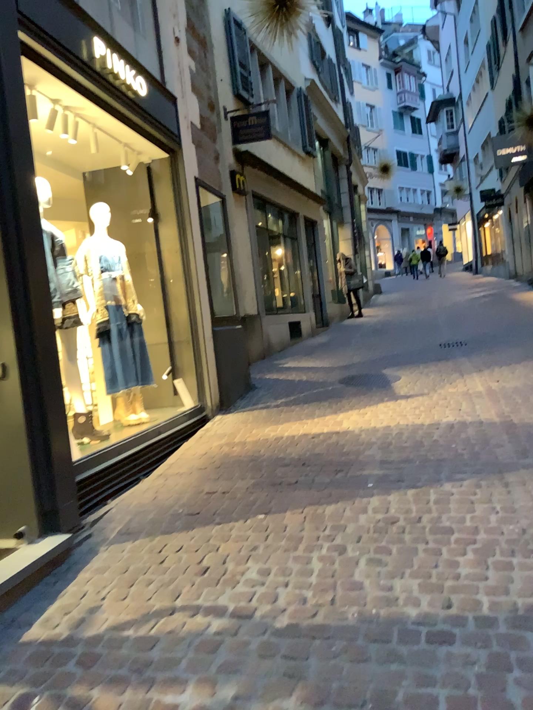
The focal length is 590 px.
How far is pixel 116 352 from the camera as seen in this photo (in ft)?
16.3

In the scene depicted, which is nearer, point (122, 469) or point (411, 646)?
point (411, 646)

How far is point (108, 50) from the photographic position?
172 inches

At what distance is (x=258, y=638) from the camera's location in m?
2.12

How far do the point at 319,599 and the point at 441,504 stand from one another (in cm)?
105

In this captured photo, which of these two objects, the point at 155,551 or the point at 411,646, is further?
the point at 155,551

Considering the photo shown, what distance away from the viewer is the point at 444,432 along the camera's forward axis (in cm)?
434

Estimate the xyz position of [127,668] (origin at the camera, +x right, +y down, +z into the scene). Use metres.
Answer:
(-0.47, 1.10, 2.02)

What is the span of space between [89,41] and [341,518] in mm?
3518

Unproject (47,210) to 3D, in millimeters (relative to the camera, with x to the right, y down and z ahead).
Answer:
(-1463, -916, 3951)

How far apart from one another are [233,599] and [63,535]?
45.4 inches

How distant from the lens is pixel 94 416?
427cm

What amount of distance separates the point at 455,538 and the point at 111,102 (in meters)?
3.89

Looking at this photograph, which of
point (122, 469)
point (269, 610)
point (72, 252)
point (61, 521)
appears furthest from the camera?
point (72, 252)

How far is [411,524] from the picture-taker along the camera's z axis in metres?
2.91

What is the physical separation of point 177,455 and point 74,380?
42.5 inches

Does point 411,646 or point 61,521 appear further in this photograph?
point 61,521

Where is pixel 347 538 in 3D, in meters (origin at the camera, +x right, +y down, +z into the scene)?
(0.40, 0.93, 2.86)

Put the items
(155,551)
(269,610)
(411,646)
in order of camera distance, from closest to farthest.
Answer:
(411,646)
(269,610)
(155,551)

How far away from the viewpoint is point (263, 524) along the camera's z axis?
10.2ft

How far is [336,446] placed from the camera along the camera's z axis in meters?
4.30

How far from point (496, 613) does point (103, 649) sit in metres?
1.44

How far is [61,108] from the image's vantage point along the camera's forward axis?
4172mm
